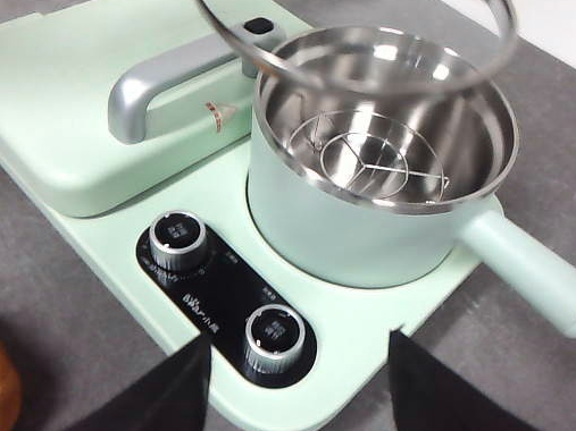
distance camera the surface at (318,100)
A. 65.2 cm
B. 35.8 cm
B. 35.8 cm
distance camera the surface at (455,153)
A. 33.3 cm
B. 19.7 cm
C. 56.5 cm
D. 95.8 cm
A. 33.3 cm
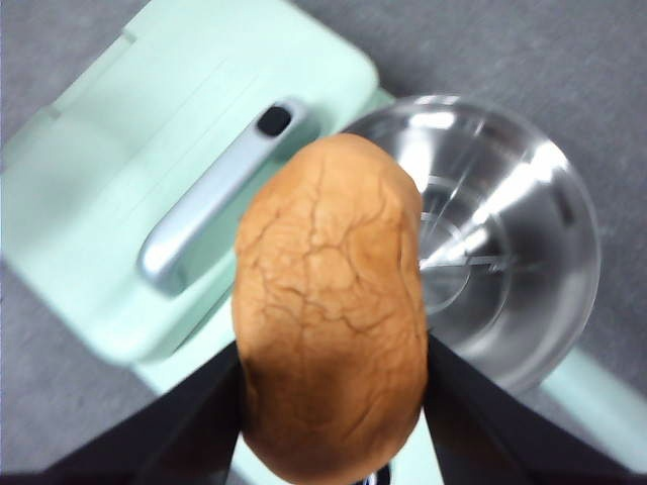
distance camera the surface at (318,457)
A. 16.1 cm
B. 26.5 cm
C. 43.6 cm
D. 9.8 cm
D. 9.8 cm
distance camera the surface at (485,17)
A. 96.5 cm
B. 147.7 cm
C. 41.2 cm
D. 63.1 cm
C. 41.2 cm
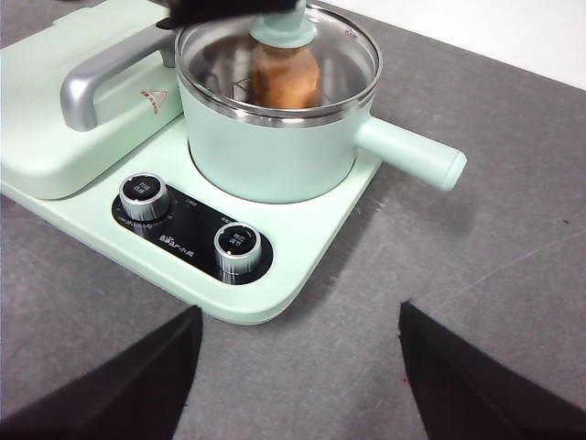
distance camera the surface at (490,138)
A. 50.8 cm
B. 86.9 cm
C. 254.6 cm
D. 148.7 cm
A. 50.8 cm
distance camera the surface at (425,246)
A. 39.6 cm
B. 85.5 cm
A. 39.6 cm
